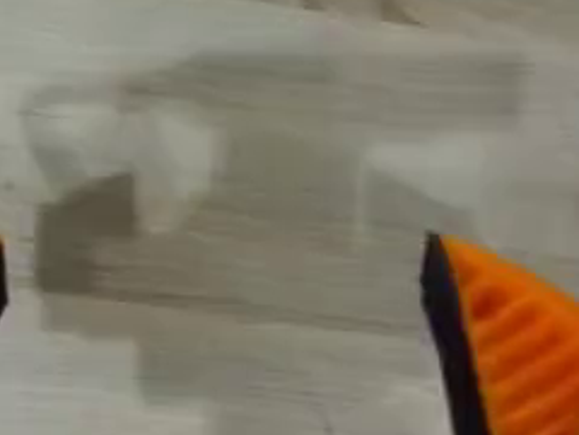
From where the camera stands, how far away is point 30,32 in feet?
1.202

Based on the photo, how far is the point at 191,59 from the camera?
0.380 m

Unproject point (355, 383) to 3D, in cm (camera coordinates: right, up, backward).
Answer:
(2.9, -7.4, -40.3)

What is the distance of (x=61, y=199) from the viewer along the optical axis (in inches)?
14.72

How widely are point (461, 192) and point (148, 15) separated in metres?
0.159

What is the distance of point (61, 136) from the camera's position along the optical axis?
0.372m

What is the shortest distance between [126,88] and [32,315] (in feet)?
0.350

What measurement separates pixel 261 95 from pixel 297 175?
3.8 cm

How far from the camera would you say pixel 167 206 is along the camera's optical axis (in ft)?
1.255

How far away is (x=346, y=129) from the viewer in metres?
0.394

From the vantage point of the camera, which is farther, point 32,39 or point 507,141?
point 507,141

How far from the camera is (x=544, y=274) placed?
1.364ft

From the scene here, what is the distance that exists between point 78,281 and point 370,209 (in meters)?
0.133

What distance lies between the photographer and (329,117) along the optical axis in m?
0.392

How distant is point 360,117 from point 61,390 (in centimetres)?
17.8

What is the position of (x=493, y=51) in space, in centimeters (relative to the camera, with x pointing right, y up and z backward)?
(8.9, 7.4, -40.3)

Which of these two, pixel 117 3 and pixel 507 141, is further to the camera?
pixel 507 141

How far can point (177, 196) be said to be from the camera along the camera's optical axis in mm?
383

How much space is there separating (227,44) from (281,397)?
15.8 centimetres

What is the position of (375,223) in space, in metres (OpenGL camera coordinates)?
(0.037, -0.003, -0.399)
